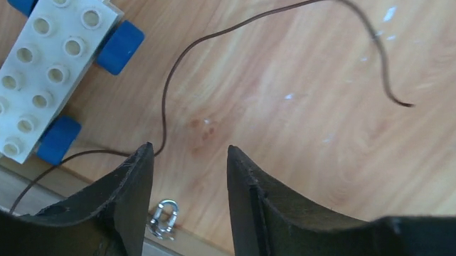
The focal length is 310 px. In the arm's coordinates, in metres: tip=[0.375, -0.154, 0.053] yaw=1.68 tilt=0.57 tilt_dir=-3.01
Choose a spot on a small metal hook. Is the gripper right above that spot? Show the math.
Small metal hook: pixel (163, 232)
Where the gripper would land: (191, 122)
Offset right in the image ≈ -0.017 m
Offset up in the image ≈ -0.074 m
Image right, in the arm's axes = (cos(yaw), sin(yaw)) = (cos(1.68), sin(1.68)) = (-0.109, 0.994)
Image up, in the arm's axes = (-sin(yaw), cos(yaw)) = (-0.994, -0.109)
Move = offset right × image right + offset up × image up = -0.017 × (-0.109, 0.994) + (-0.074) × (-0.994, -0.109) = (0.075, -0.009) m
Goal = tip + move = (0.375, -0.154) + (0.075, -0.009) = (0.450, -0.163) m
Distance to move = √(0.075² + (-0.009)²) = 0.076 m
Lined up (within 0.02 m)? 0.076 ≥ 0.02, so no
